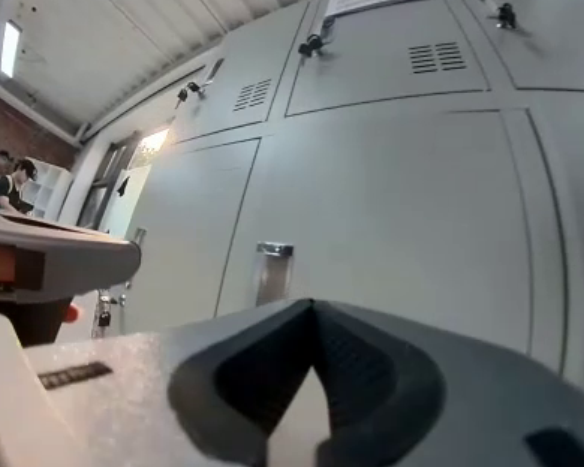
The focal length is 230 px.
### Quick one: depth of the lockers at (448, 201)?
164 mm

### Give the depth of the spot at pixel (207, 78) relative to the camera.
458 mm

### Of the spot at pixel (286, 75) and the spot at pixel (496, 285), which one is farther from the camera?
the spot at pixel (286, 75)

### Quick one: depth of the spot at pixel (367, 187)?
203 mm

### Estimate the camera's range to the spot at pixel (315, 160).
241 mm

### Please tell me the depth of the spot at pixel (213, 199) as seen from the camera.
302 mm

